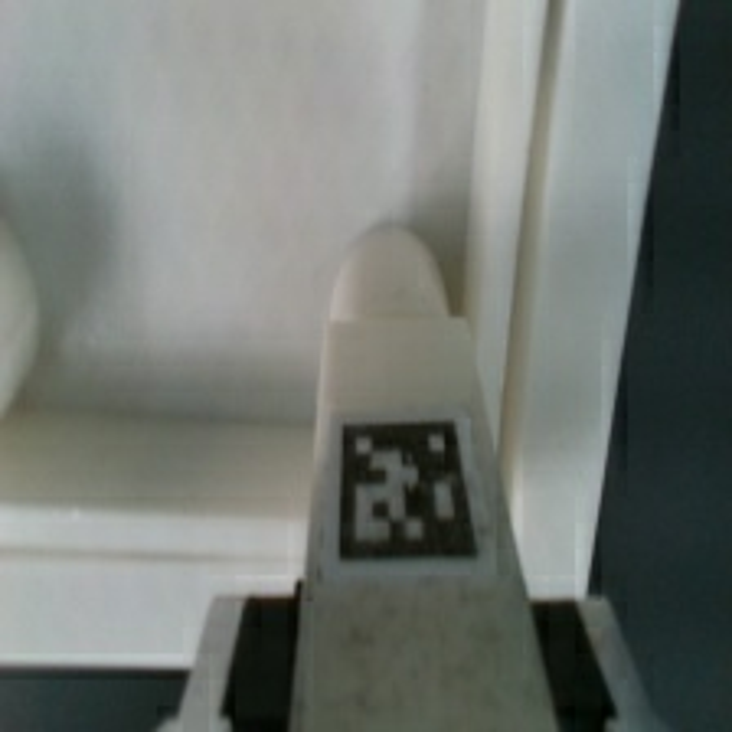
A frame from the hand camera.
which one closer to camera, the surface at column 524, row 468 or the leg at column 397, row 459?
The leg at column 397, row 459.

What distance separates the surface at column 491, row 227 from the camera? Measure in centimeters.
~10.9 cm.

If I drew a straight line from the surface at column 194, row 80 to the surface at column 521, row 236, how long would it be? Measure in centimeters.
~8.1 cm.

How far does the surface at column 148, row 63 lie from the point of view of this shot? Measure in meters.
~0.127 m.

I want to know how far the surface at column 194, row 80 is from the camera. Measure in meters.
~0.128 m.

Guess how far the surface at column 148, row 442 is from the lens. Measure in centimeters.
~14.5 cm.

